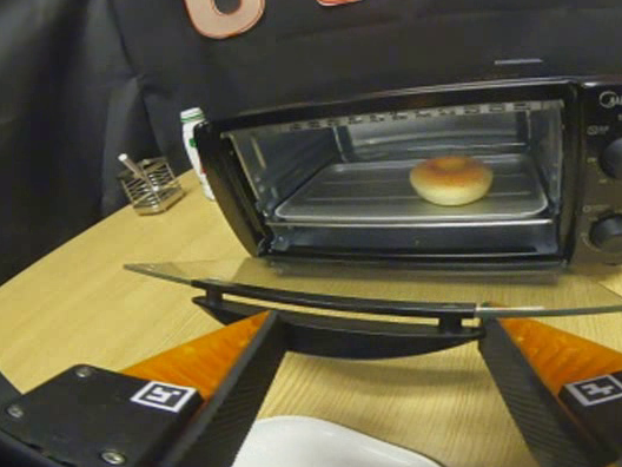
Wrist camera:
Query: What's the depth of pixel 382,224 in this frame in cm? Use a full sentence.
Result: From the lens, pixel 382,224 is about 32.7 cm away.
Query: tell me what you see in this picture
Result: a gripper with black and orange fingers is in front of an open toaster oven with a browned bun on the tray inside, all on a light wooden table.
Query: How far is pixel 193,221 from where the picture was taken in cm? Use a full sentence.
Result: The distance between the lens and pixel 193,221 is 62.1 cm.
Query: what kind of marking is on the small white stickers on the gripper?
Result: black square fiducial-style markers
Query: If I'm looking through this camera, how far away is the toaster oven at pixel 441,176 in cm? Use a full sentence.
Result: The camera is separated from the toaster oven at pixel 441,176 by 31.6 cm.
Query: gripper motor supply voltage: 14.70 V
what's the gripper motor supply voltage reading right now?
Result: 14.70 V
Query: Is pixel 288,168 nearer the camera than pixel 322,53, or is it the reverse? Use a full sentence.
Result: Of pixel 288,168 and pixel 322,53, the lower depth value goes to pixel 288,168.
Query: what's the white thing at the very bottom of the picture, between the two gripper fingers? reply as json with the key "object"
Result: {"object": "plate"}
